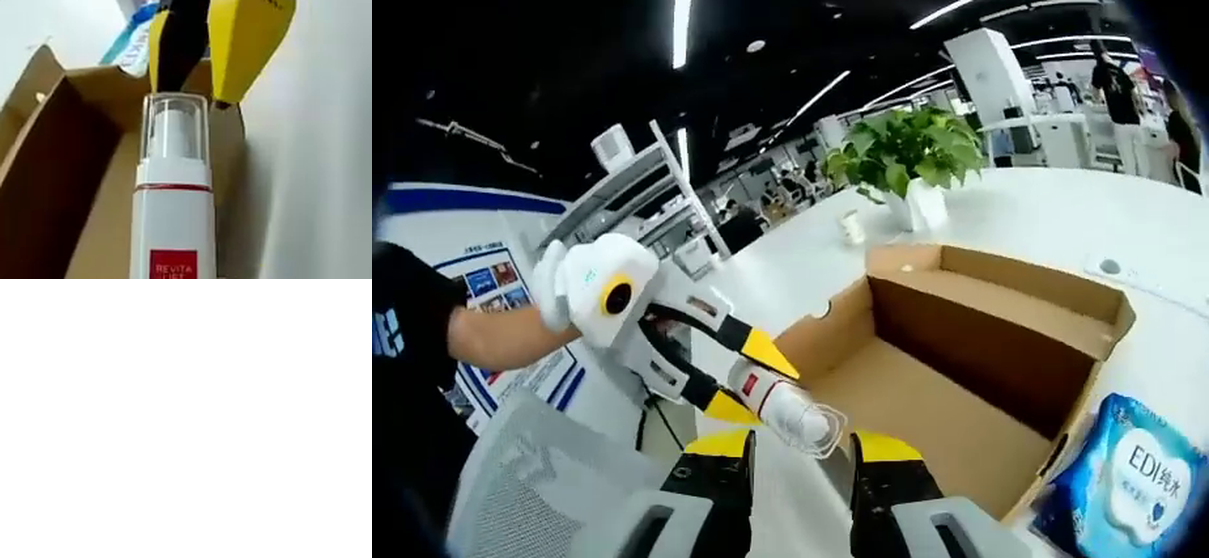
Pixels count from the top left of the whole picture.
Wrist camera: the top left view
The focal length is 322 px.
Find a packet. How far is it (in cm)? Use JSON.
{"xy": [134, 23], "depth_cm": 40.2}
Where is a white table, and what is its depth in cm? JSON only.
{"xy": [345, 174], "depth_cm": 23.5}
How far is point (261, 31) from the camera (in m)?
0.105
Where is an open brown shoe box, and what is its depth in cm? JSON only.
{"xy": [9, 221], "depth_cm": 22.4}
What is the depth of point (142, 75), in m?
0.255
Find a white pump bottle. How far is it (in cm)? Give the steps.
Pixel: (173, 267)
Endpoints: (131, 260), (214, 260)
Apparent size = 214 - 131 = 83 px
Physical size: about 2.6 cm
Depth = focal length * physical size / apparent size = 322 * 2.6 / 83 = 10.1 cm
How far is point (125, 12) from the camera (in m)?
0.446
